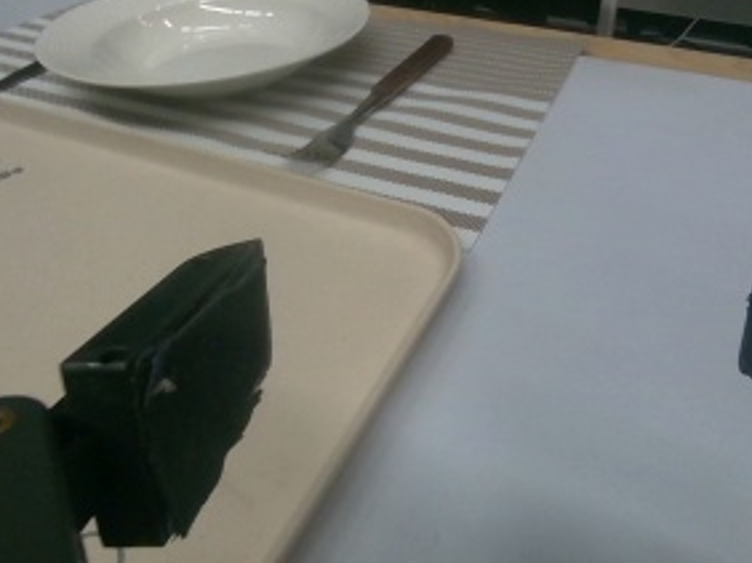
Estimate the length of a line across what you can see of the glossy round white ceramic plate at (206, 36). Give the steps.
Physical size ≈ 20.2 cm
Edge pixels: (41, 34), (353, 34)
Size in pixels = 353 - 41 = 312 px
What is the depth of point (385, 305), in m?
0.230
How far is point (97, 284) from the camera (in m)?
0.241
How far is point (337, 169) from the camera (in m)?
0.309
